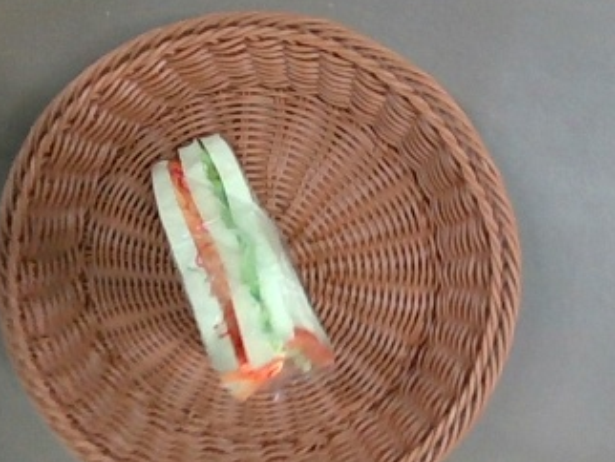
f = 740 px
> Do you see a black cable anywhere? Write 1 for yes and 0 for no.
0
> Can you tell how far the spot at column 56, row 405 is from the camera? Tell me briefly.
Maybe 42.2cm.
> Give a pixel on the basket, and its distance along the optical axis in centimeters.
column 434, row 363, 43.5cm
